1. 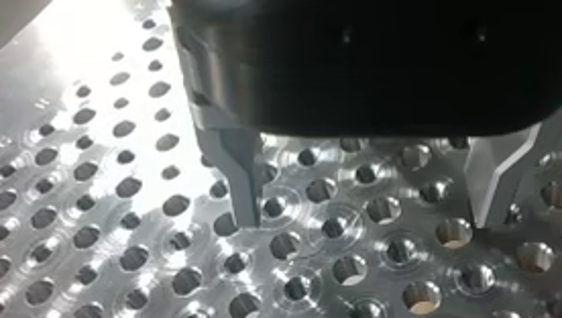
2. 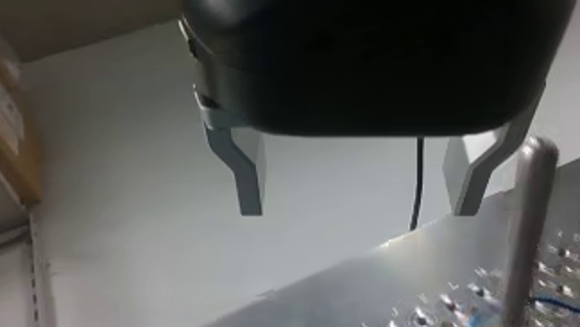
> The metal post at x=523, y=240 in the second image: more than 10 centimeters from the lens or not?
yes
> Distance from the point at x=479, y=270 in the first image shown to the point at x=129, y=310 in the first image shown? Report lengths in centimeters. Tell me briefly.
9.3 centimeters or so.
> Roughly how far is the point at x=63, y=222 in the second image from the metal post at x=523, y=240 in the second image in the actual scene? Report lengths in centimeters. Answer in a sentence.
It's about 142.0 centimeters.
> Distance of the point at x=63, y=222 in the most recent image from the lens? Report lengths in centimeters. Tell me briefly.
Approximately 143.7 centimeters.
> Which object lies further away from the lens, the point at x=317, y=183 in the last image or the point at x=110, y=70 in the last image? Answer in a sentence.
My answer is the point at x=110, y=70 in the last image.
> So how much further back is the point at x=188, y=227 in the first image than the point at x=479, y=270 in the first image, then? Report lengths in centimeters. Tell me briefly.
by 3.4 centimeters
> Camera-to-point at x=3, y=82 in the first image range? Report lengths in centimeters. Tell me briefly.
25.8 centimeters from the camera.
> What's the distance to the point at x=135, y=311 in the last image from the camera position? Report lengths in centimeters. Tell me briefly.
118.4 centimeters or so.
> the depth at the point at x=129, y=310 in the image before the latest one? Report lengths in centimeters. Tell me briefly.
Close to 16.8 centimeters.
